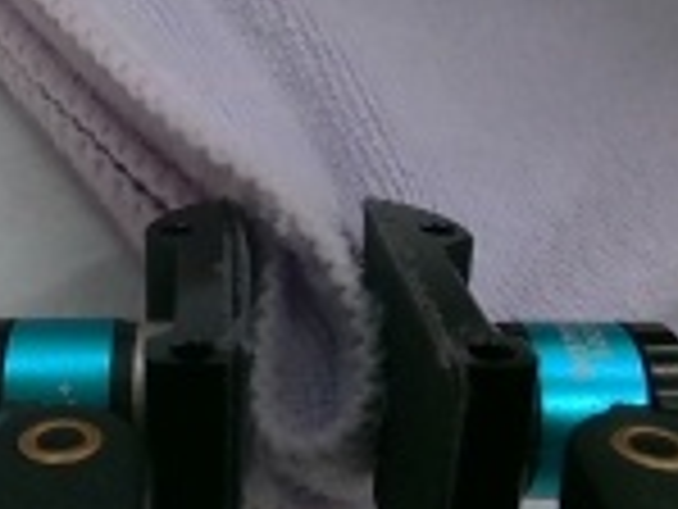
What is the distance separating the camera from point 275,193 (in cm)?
9.7

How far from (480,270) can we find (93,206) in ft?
0.162

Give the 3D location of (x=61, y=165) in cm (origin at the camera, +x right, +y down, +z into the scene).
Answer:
(-2.9, -0.9, 9.9)

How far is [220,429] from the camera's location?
7.1 cm

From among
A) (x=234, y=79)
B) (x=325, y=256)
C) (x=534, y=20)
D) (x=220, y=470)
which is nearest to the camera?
(x=220, y=470)

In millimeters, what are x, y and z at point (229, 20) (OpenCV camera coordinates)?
(-15, -31, 130)

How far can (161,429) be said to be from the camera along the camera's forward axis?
0.071m

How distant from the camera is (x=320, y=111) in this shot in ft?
0.419

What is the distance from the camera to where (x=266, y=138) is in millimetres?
113

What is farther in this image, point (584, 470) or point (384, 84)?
point (384, 84)

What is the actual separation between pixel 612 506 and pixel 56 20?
6.9 cm

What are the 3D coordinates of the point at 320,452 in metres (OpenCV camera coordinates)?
(-0.002, 0.018, 0.091)

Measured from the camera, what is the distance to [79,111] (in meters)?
0.098

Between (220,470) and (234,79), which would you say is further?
(234,79)

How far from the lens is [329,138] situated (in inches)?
4.92

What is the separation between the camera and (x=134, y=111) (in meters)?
0.098

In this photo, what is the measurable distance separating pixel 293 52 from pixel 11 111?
0.043 metres

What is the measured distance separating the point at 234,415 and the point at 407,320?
0.062 ft

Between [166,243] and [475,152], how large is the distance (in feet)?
0.217

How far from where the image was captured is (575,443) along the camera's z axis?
0.076m

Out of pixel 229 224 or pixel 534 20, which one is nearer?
pixel 229 224

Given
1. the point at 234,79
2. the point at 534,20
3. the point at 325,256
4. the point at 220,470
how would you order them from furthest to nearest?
the point at 534,20 > the point at 234,79 > the point at 325,256 > the point at 220,470
